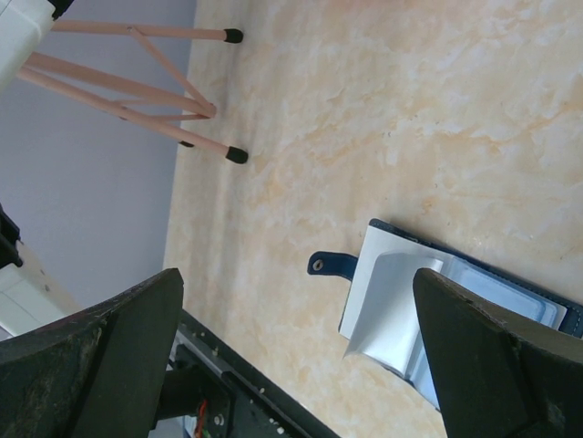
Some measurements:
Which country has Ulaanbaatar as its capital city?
Mongolia

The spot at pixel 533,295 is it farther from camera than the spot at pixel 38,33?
No

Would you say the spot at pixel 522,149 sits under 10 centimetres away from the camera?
No

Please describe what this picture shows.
The picture shows two black gripper fingers above a cream, marble-patterned surface, with a dark blue item holding pale sleeves near the right finger and pink legs with black tips at the upper left.

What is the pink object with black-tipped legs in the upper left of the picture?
It appears to be a small tripod or stand.

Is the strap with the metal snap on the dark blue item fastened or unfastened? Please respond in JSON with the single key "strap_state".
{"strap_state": "unfastened"}

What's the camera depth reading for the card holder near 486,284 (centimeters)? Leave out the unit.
23.5

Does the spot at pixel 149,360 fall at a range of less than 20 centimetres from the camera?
Yes

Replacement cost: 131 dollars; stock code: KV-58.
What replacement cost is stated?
131 dollars

